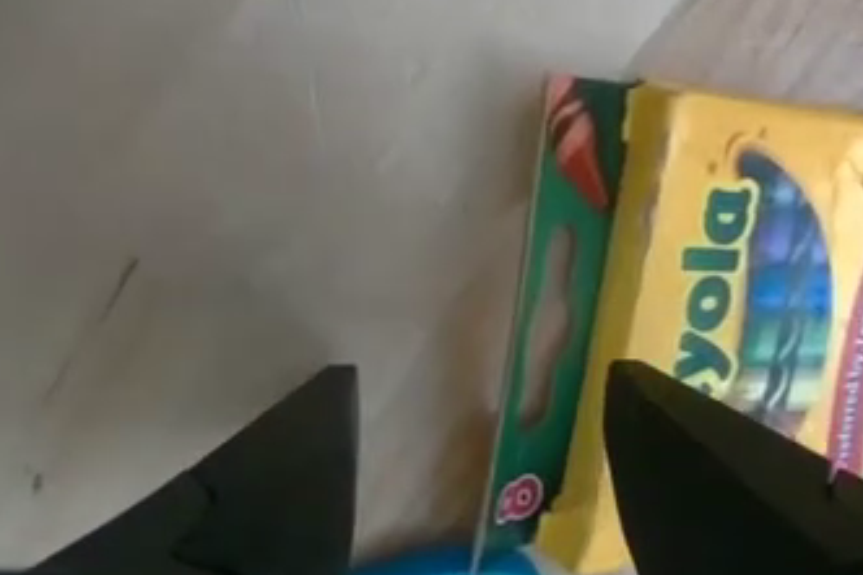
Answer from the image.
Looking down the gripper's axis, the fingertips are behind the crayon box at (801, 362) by 1.6 centimetres.
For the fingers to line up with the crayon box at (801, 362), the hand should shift 4.7 centimetres right.
